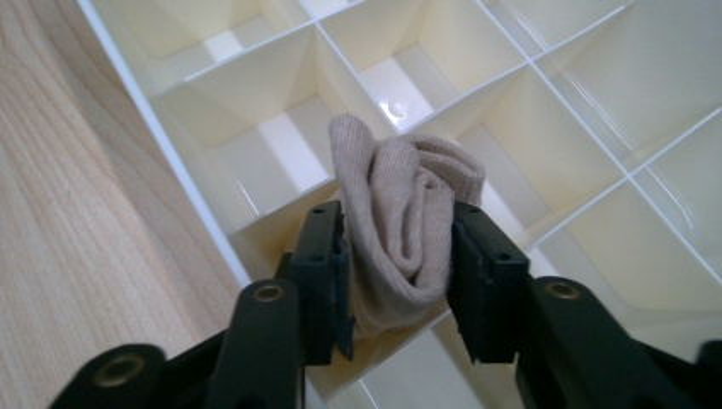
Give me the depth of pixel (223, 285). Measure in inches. 6.2 inches
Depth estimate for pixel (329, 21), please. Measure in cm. 14.5 centimetres
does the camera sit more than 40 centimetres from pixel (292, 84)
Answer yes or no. No
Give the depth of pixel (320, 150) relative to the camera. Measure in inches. 7.0 inches
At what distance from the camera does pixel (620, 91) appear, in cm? 18.0 centimetres
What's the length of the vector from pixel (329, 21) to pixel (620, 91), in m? 0.145 metres
